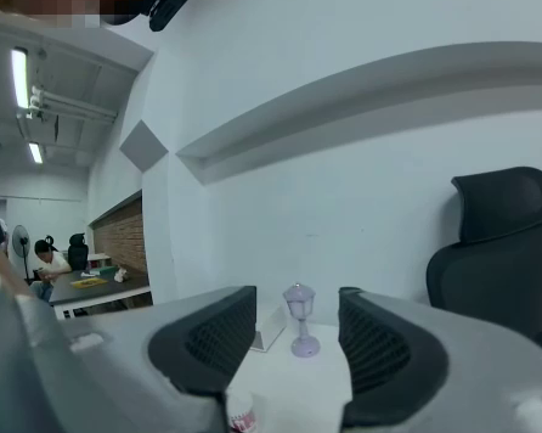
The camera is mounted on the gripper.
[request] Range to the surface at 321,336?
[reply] Depth: 488 mm.
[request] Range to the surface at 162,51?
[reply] Depth: 777 mm.
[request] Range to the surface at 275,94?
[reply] Depth: 514 mm.
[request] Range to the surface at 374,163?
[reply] Depth: 503 mm.
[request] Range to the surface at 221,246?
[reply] Depth: 910 mm.
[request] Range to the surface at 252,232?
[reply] Depth: 795 mm.
